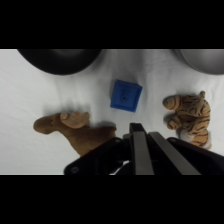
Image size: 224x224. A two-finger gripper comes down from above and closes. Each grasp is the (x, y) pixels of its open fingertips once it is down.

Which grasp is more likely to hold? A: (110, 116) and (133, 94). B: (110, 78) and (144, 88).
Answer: B

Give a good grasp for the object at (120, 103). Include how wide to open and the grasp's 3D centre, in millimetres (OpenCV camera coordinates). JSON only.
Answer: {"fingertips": [[107, 91], [141, 98]], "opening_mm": 79, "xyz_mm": [28, -43, 277]}

